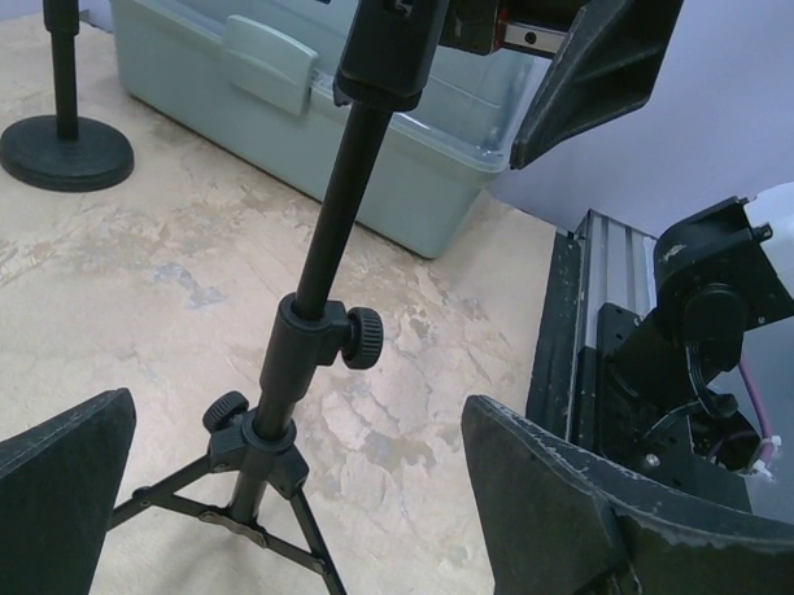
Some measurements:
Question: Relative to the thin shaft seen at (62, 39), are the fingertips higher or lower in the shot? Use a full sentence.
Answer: The fingertips are lower in the shot.

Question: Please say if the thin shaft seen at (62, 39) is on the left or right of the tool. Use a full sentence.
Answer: Measured against the claw, the thin shaft seen at (62, 39) lies left.

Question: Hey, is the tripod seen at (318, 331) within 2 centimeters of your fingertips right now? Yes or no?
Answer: no

